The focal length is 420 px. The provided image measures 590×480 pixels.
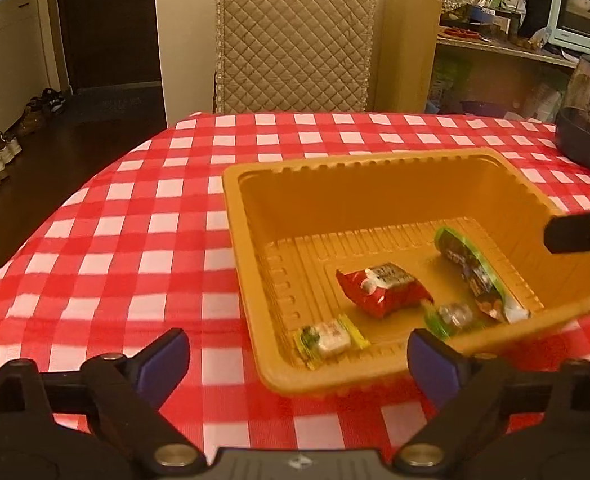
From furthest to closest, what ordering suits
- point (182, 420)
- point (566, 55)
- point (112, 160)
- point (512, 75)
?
point (112, 160), point (512, 75), point (566, 55), point (182, 420)

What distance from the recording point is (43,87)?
247.8 cm

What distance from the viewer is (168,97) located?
134.7 centimetres

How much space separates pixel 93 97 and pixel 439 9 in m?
2.646

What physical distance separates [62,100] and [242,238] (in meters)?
2.925

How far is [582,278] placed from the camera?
27.7 cm

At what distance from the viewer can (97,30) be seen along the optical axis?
2.523 m

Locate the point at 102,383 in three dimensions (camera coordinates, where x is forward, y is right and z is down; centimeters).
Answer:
(8.2, -4.3, 3.2)

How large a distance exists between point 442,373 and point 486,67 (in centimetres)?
153.3

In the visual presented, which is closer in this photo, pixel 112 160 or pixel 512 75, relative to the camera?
pixel 512 75

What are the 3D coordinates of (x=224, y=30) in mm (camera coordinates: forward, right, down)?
(995, -185, -547)

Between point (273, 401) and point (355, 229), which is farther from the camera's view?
point (355, 229)

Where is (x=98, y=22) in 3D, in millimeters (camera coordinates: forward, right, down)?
(2488, -1416, -1550)

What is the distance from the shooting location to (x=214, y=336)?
0.285 meters

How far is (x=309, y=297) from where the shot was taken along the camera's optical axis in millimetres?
321

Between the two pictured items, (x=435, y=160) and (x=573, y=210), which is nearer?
(x=435, y=160)

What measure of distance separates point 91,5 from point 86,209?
286.9 cm

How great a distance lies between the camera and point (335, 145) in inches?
20.42

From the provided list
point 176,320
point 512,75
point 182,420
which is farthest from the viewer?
point 512,75

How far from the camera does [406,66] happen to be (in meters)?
1.091

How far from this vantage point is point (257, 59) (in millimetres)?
1061

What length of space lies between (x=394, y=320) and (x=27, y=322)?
0.282 meters

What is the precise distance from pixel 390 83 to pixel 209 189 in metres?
0.989
